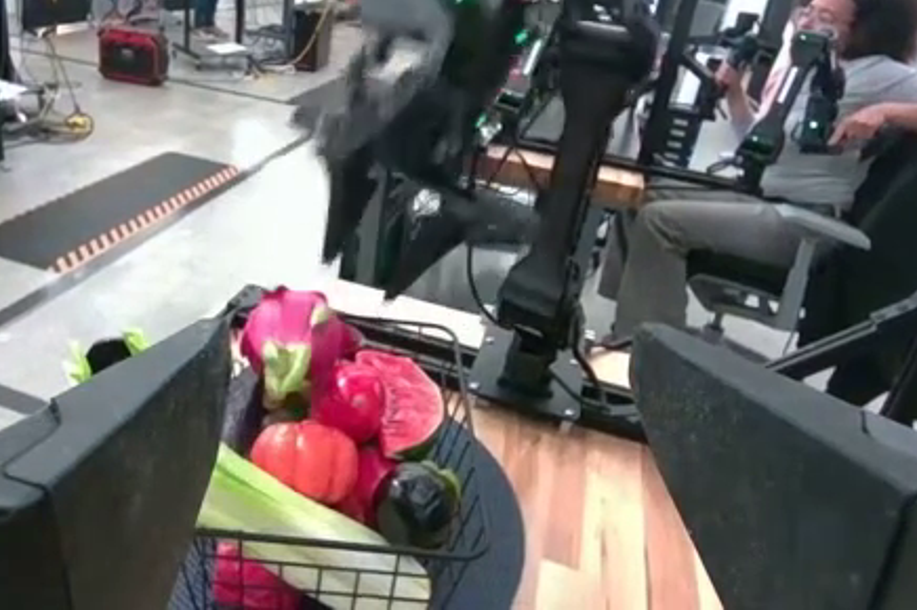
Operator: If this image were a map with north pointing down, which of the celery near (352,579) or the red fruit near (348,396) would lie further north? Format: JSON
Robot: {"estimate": "the celery"}
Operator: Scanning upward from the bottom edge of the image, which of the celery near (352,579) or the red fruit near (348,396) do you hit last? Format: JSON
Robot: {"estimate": "the red fruit"}
